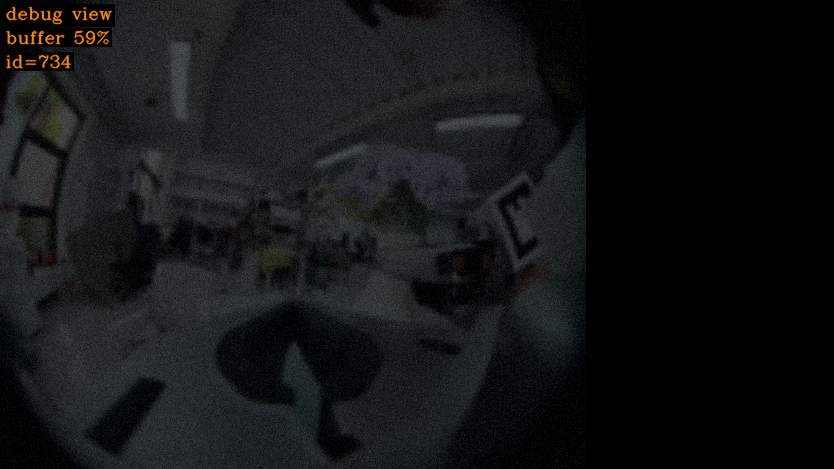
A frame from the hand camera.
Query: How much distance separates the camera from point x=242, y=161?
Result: About 3.0 metres.
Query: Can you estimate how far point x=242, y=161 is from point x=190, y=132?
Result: About 1.3 metres.
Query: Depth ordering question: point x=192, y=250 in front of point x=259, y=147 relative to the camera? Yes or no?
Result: No.
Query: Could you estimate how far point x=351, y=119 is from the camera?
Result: About 1.6 metres.
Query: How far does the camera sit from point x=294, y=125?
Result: About 2.0 metres.
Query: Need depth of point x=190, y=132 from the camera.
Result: About 2.0 metres.
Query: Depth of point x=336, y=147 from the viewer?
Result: About 2.4 metres.
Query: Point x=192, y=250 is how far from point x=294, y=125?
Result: About 3.7 metres.
